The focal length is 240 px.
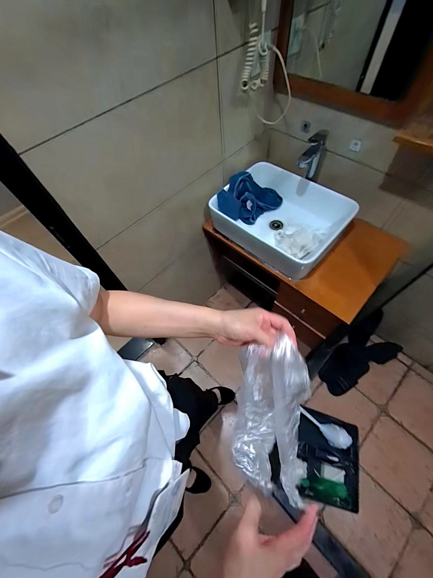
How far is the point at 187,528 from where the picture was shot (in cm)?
100.3

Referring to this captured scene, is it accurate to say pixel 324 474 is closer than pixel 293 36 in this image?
No

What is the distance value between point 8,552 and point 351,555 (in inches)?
54.37

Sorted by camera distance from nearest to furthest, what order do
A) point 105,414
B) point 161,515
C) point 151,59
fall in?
point 105,414
point 161,515
point 151,59

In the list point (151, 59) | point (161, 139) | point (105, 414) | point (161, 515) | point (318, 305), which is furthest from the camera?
point (318, 305)

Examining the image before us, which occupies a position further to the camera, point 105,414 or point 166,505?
point 166,505

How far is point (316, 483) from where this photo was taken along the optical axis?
1016mm

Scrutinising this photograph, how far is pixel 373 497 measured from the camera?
103.8 centimetres

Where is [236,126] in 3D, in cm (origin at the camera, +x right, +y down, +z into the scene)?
(7.3, -59.1, 86.1)

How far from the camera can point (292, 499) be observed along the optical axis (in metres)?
0.34

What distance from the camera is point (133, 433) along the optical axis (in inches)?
9.37

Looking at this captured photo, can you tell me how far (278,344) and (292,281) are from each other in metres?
0.55

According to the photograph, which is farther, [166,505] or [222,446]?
[222,446]

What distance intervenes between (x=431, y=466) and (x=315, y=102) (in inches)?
60.60

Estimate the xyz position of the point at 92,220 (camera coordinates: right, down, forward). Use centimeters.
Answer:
(-35.0, -19.2, 66.5)

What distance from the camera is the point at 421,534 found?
0.95 m

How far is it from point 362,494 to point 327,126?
1.52m

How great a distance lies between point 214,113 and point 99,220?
513mm

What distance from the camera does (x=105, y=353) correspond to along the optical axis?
0.798 ft

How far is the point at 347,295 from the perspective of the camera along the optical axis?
32.05 inches

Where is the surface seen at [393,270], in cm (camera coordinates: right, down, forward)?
(73.8, -7.9, 98.6)

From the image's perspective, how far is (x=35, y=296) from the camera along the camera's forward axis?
7.83 inches

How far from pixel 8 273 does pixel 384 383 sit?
154.0cm
